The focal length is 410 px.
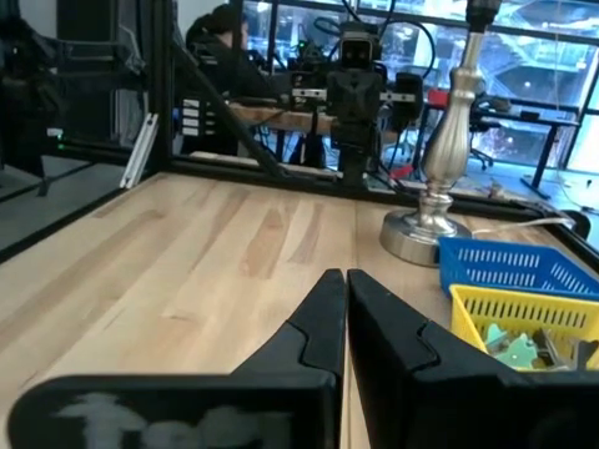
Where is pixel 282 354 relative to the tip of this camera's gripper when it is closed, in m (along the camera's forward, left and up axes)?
(-0.044, 0.017, -0.002)

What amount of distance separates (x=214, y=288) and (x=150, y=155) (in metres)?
0.43

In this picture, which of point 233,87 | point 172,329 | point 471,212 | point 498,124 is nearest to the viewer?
point 172,329

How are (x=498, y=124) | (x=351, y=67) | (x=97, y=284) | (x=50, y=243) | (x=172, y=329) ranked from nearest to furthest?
(x=172, y=329)
(x=97, y=284)
(x=50, y=243)
(x=351, y=67)
(x=498, y=124)

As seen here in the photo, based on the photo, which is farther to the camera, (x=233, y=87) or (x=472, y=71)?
(x=233, y=87)

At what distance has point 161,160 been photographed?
771mm

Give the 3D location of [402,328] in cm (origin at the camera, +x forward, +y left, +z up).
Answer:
(7.4, -1.9, -1.9)

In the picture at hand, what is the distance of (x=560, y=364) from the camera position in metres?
0.33

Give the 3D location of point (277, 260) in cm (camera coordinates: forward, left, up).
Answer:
(50.4, 2.7, -4.4)

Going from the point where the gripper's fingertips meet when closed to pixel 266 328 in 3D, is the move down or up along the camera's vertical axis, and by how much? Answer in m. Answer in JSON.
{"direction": "down", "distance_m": 0.077}

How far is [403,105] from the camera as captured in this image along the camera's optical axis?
0.55 metres

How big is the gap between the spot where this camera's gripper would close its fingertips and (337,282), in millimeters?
11

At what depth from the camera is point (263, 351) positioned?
0.218 ft

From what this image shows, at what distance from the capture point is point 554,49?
3.51 m

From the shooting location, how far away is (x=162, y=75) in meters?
0.73

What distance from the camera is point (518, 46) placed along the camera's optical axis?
3569 mm

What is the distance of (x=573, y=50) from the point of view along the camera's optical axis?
3.48m

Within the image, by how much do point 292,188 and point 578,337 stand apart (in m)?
0.51

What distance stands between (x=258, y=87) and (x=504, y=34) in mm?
2832

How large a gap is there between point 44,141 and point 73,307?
1.788 feet

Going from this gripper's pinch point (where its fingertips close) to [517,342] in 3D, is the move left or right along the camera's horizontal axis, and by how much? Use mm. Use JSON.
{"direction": "right", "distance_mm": 167}

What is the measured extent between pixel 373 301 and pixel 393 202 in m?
0.68

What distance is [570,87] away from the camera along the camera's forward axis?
3590 mm

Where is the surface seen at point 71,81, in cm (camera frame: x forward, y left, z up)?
(75.5, 41.7, 26.2)

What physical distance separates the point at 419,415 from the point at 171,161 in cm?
78.2

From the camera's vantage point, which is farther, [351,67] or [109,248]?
[351,67]

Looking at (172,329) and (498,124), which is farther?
(498,124)
